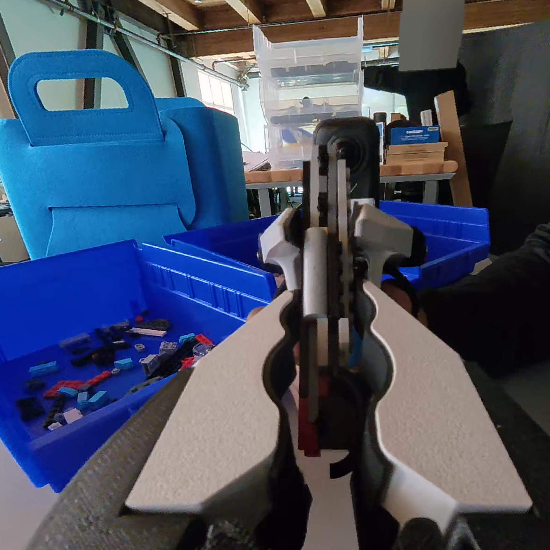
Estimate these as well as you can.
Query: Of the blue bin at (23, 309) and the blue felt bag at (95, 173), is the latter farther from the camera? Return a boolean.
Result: True
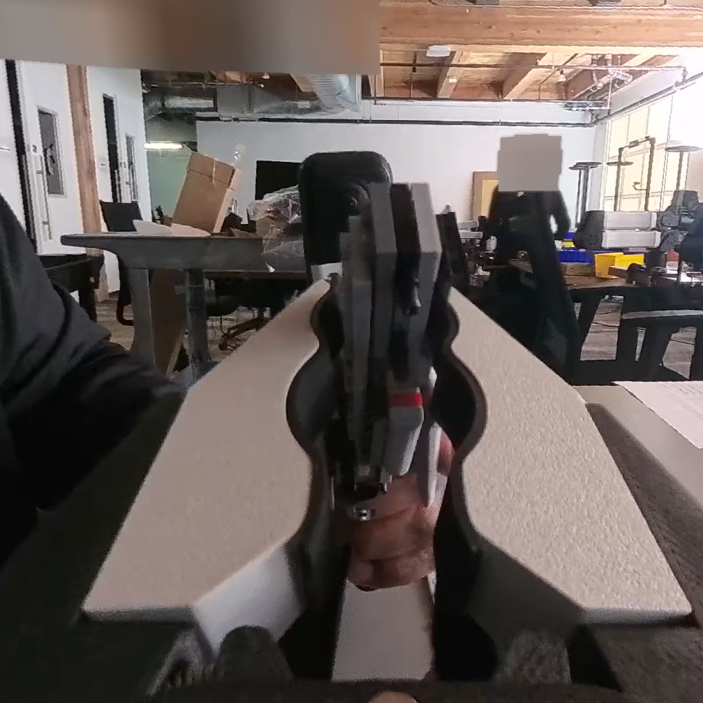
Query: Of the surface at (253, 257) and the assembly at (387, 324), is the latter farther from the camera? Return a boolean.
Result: False
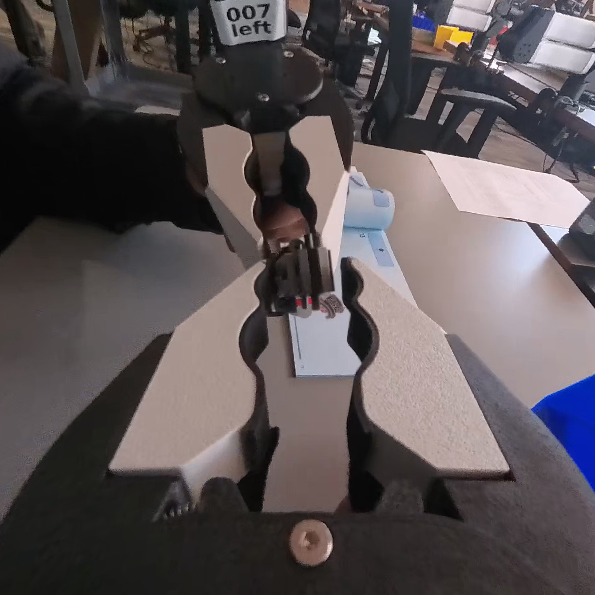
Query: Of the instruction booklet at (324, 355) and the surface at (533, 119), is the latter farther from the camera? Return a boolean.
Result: True
